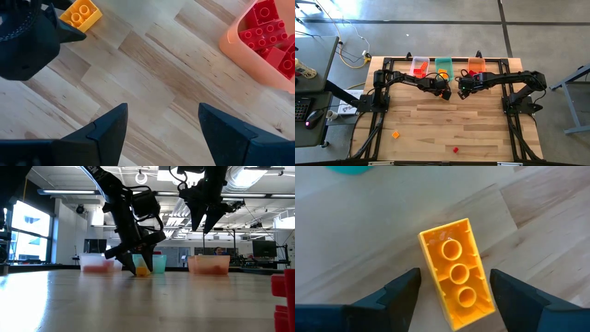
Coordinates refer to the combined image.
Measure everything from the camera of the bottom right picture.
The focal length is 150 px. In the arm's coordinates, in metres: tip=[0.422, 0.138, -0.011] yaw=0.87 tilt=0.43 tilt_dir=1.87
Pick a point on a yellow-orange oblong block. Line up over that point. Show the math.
Yellow-orange oblong block: at (457, 279)
Where the gripper would land: (457, 276)
Error right in the picture: about -0.005 m
Error up in the picture: about 0.001 m
Picture right, in the arm's axes = (cos(yaw), sin(yaw)) = (cos(0.87), sin(0.87)) = (0.645, 0.764)
Picture up, in the arm's axes = (-sin(yaw), cos(yaw)) = (-0.764, 0.645)
Move = error right * picture right + error up * picture up = -0.005 * (0.645, 0.764) + 0.001 * (-0.764, 0.645) = (-0.004, -0.003) m
New position = tip + move = (0.422, 0.138) + (-0.004, -0.003) = (0.418, 0.135) m
Distance to move = sqrt((-0.004)^2 + (-0.003)^2) = 0.005 m
Lined up already (within 0.02 m)? 0.005 < 0.02, so yes
